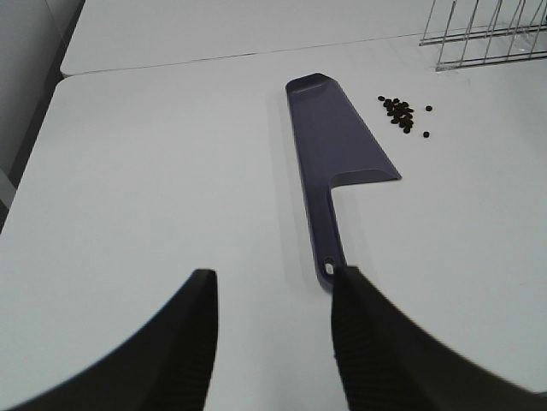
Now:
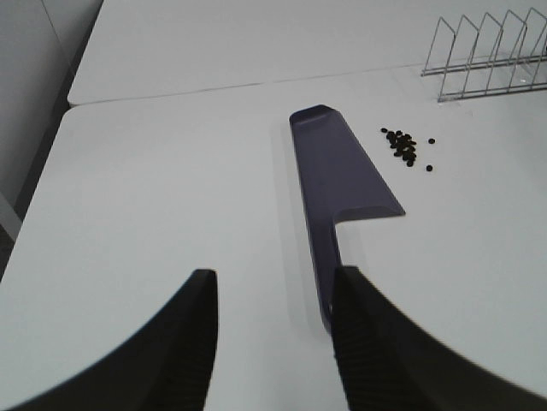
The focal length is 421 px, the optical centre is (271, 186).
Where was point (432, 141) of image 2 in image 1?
[430, 109]
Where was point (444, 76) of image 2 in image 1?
[442, 45]
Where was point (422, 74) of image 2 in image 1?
[420, 43]
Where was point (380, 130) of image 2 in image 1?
[377, 98]
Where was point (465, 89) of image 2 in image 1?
[463, 58]
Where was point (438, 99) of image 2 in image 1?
[436, 68]
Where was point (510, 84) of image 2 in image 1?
[509, 53]
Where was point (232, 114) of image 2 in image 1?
[228, 83]
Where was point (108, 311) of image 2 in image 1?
[102, 274]
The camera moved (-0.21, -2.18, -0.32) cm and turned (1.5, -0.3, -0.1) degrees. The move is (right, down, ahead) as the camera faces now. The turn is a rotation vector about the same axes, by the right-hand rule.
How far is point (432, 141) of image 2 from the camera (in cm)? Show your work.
Match in image 1: (430, 109)
Lens distortion: small
Without the rotation = (430, 109) rotated by (-1.5, 0.3, 0.1) degrees = (432, 120)
Shift in y = 120 − 141 = -21 px
Pixels from centre = 120 − 186 = -66 px
Depth = (focal length × move down − pixels from centre × move ahead) ÷ shift = (421 × (-2.18) − (-66) × (-0.32)) ÷ (-21) = (-917.78 − 21.12) ÷ (-21) = -938.9 ÷ (-21) = 44.7 cm
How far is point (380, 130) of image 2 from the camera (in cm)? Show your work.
Match in image 1: (377, 98)
Lens distortion: small
Without the rotation = (377, 98) rotated by (-1.5, 0.3, 0.1) degrees = (379, 110)
Shift in y = 110 − 130 = -20 px
Pixels from centre = 110 − 186 = -76 px
Depth = (focal length × move down − pixels from centre × move ahead) ÷ shift = (421 × (-2.18) − (-76) × (-0.32)) ÷ (-20) = (-917.78 − 24.32) ÷ (-20) = -942.1 ÷ (-20) = 47.1 cm
